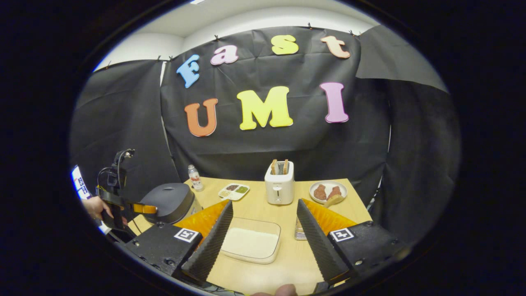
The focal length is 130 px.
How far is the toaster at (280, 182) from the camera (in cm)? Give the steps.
Real span ≈ 12.3 cm
Edges: (265, 182), (293, 182)
Apparent span = 293 - 265 = 28 px
Depth = focal length × real span / apparent span = 130 × 12.3 / 28 = 57.1 cm
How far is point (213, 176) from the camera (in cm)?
102.1
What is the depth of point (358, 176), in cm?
79.9
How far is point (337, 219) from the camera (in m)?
0.087
